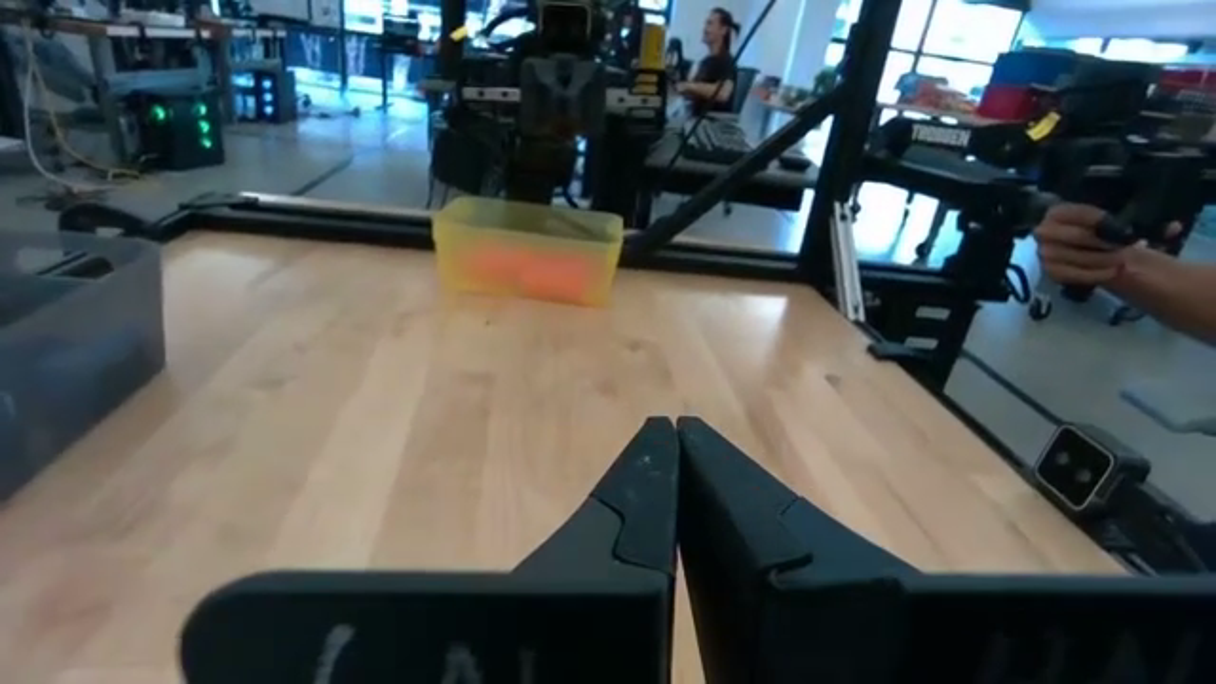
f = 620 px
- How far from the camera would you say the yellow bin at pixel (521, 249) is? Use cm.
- Estimated at 56.5 centimetres.
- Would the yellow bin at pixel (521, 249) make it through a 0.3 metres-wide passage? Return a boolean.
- True
